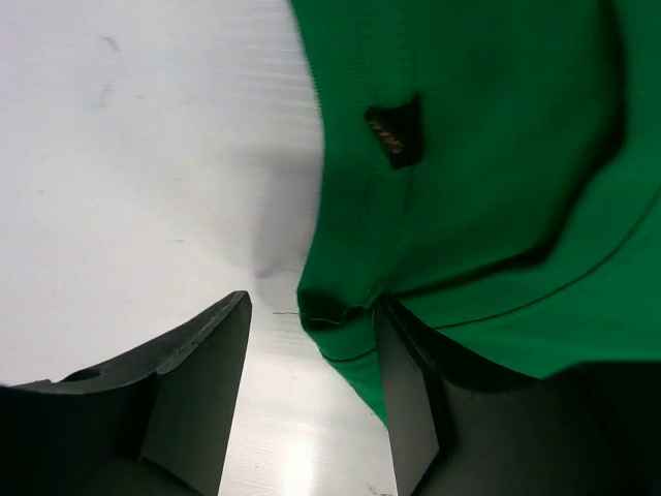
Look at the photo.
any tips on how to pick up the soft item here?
pinch the edge firmly and lift slowly

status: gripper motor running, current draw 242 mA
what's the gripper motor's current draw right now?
242 mA

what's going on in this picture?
a black two-fingered gripper is at the edge of a piece of green fabric lying on a scuffed white surface.

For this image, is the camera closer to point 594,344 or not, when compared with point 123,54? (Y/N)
N.

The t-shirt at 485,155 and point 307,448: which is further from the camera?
Point 307,448.

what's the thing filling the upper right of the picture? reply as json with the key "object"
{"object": "green fabric, probably a garment"}

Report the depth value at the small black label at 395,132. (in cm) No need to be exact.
11 cm.

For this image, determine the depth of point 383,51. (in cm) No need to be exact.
9 cm.

